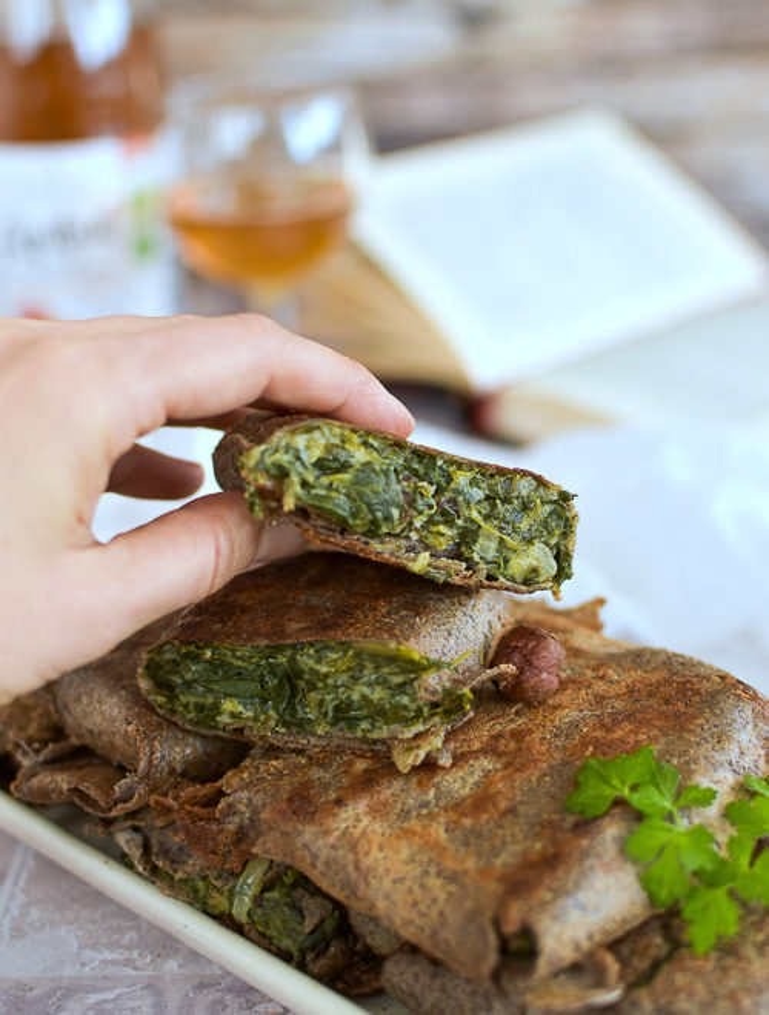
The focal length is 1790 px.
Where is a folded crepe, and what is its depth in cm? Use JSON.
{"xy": [331, 657], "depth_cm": 37.0}
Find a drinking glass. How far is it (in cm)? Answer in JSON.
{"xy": [265, 185], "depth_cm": 70.0}
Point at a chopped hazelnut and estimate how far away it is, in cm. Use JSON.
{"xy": [528, 663], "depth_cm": 38.6}
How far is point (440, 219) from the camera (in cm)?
78.3
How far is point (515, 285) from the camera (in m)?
0.77
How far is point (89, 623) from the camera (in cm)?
35.5
